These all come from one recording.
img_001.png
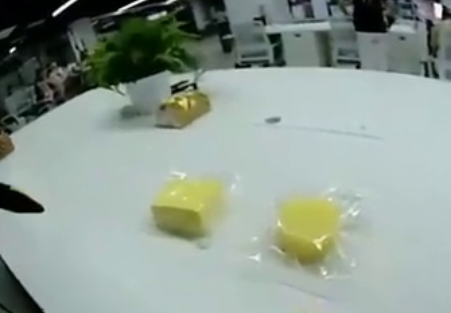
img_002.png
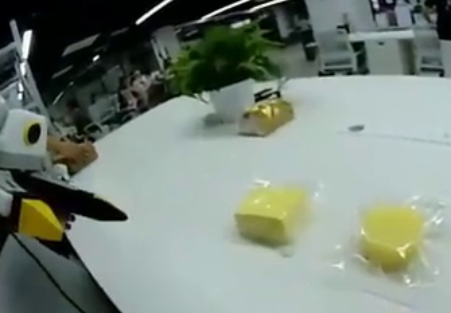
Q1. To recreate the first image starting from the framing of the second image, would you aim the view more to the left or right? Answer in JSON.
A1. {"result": "right"}

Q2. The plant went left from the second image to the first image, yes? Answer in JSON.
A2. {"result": "yes"}

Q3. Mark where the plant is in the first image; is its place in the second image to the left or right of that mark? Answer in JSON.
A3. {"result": "right"}

